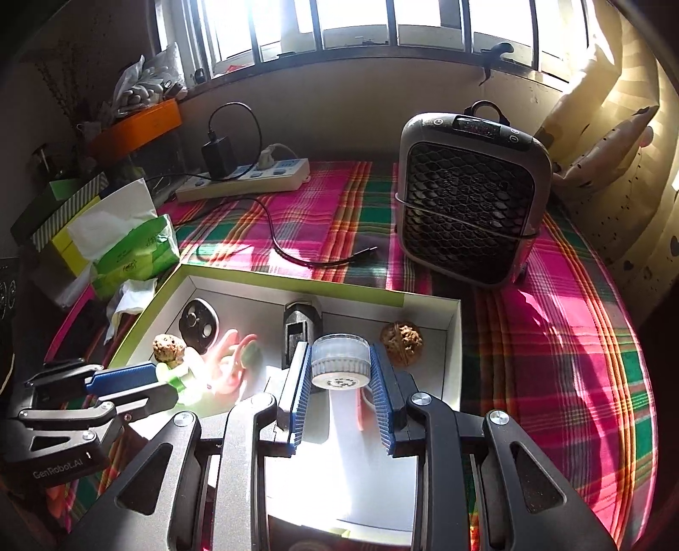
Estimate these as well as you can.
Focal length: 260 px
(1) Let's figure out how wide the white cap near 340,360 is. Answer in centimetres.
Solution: Something like 2.5 centimetres.
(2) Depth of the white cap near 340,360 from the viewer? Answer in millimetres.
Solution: Roughly 104 millimetres.
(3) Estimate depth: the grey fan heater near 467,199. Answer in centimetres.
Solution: That's 15.7 centimetres.
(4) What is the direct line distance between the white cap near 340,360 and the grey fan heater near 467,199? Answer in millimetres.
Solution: It's about 137 millimetres.
